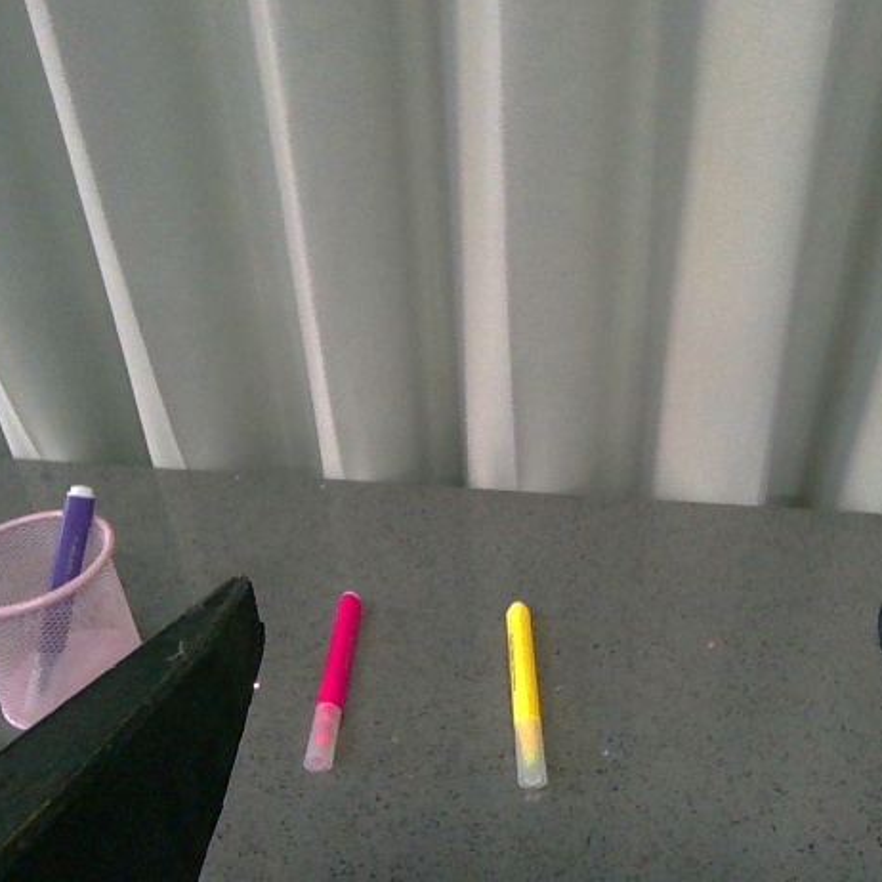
Question: Check: the pink pen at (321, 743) lies to the left of the end effector?
(A) No
(B) Yes
Answer: B

Question: Does the TCP fall short of the pink pen after 12 cm along its heading?
(A) No
(B) Yes
Answer: B

Question: In the tool frame, what's the up-or-down component of the offset to the pink pen from the tool axis?
(A) 29.3 cm up
(B) 29.3 cm down
Answer: B

